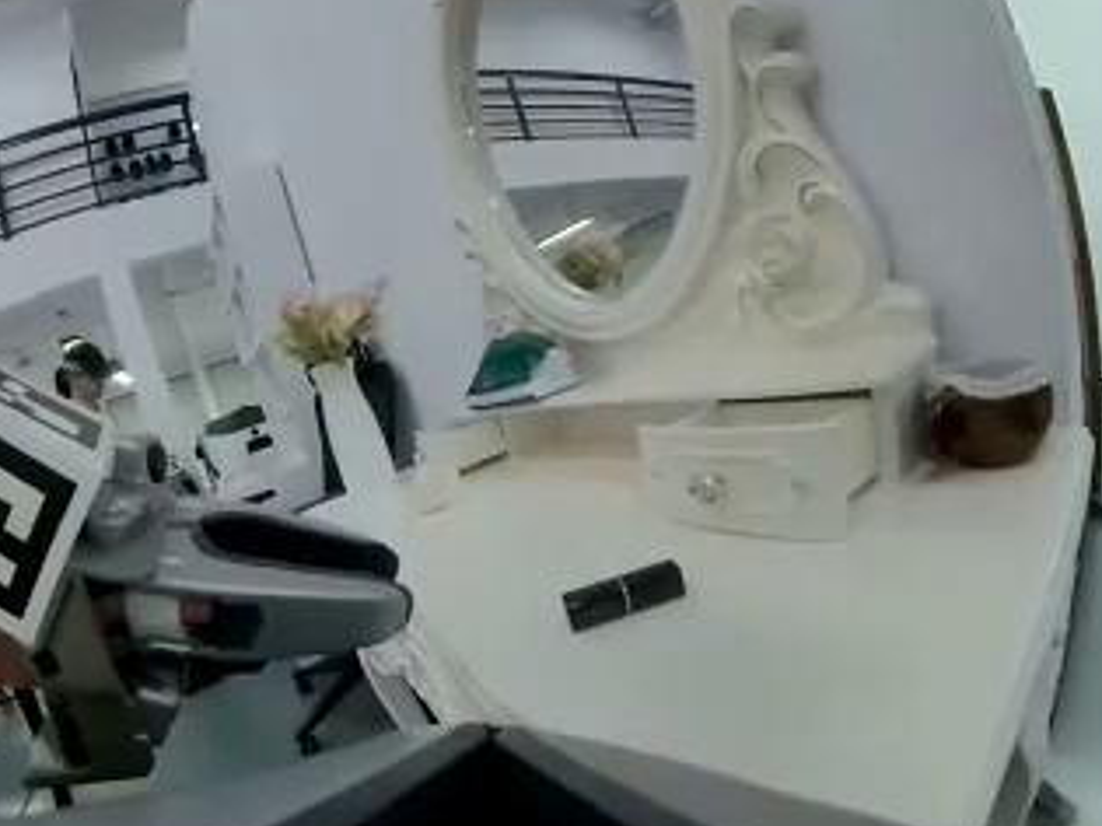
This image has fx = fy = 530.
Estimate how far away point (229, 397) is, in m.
3.949
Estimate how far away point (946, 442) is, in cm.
30.6
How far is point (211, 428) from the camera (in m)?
3.034
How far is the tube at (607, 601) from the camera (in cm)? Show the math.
True size ≈ 7.4 cm
Opposite edges: (565, 615), (681, 577)
Size in pixels = √((681 - 565)² + (615 - 577)²) = 122 px
Depth = focal length × true size / size in pixels = 530 × 7.4 / 122 = 32.1 cm
